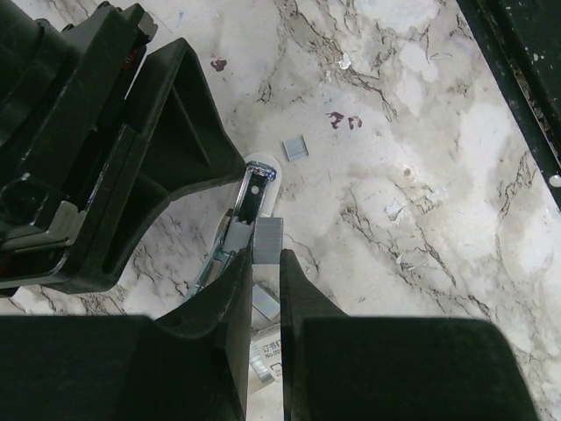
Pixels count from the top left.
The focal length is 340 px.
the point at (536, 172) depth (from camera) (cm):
20.7
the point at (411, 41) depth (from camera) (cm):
20.3
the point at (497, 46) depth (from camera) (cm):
20.1
